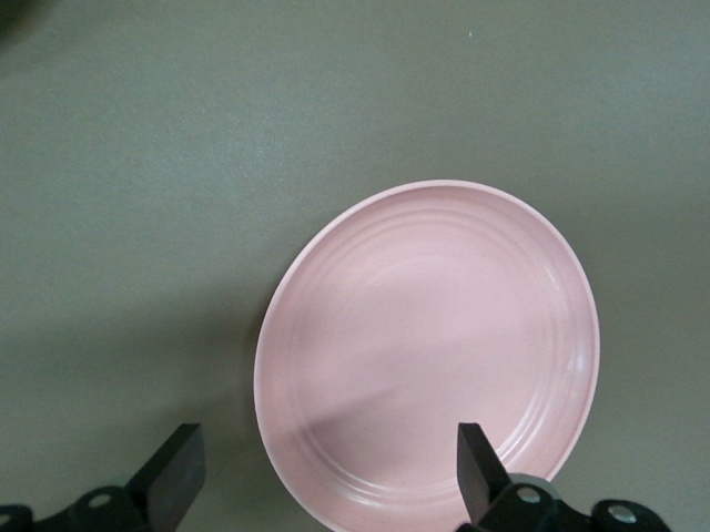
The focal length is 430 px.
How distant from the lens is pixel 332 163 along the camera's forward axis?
0.737 feet

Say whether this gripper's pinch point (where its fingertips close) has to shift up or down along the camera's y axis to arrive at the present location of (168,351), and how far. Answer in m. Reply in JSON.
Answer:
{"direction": "up", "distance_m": 0.023}

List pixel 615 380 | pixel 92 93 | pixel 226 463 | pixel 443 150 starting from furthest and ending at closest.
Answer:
pixel 615 380 → pixel 443 150 → pixel 226 463 → pixel 92 93

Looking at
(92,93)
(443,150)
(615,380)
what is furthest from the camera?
(615,380)

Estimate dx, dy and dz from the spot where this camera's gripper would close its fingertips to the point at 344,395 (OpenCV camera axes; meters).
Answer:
(0.003, 0.005, 0.067)

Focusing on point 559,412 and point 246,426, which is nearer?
point 246,426

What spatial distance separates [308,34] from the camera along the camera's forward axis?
0.22 meters

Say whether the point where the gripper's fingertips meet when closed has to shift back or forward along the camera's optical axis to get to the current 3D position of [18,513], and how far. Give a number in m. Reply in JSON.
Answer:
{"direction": "back", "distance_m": 0.066}

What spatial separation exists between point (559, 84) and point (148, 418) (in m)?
0.30

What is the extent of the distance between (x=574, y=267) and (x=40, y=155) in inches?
10.80

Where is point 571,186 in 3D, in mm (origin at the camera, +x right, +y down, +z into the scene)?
(133, -53, 267)

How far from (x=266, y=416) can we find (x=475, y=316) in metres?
0.13

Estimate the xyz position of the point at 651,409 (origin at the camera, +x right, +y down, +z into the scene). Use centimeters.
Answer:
(20.4, 9.7, 29.7)

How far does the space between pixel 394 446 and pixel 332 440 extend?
0.120ft

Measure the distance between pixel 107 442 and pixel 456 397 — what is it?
0.18 meters

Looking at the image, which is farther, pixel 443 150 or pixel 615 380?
pixel 615 380

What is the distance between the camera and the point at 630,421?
29.3 centimetres

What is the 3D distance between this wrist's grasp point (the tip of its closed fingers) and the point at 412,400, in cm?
8.9

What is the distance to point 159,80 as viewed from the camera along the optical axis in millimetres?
200

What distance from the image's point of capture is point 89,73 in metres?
0.19

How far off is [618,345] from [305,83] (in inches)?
10.11

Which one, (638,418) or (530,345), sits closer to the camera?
(530,345)

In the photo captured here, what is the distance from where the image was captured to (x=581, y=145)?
267 mm

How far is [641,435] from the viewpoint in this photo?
0.970 feet

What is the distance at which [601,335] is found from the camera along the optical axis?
28.1cm

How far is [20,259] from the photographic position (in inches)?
7.45

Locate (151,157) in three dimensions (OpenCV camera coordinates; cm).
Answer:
(-9.7, -5.3, 20.1)
